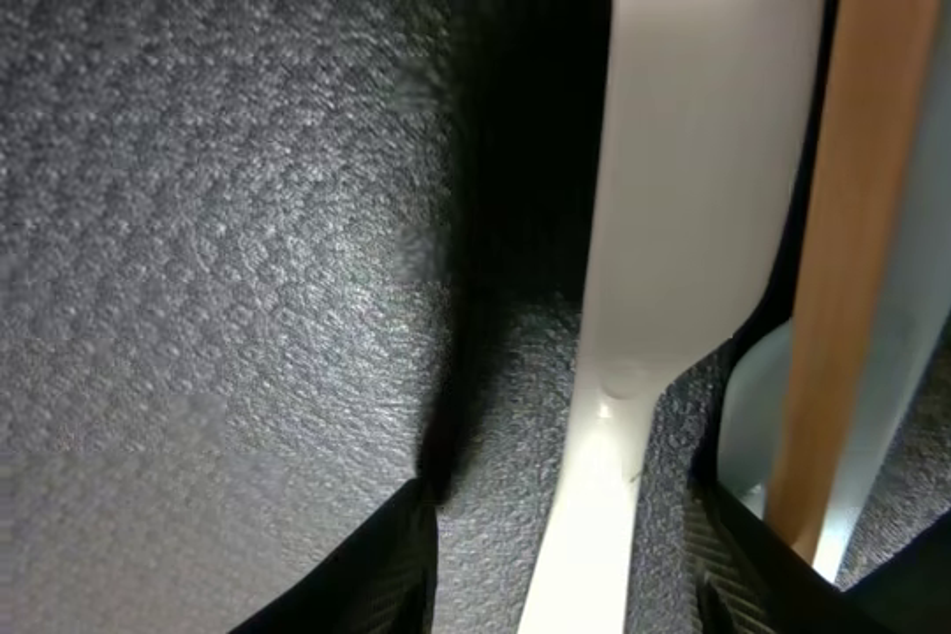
Q: How far is the fingertip position from the wooden chopstick at <860, 266> (centimetres)? Round it.
A: about 6 centimetres
Q: Left or right: where is the pale spoon at <678, 212> relative to the jaws?
A: right
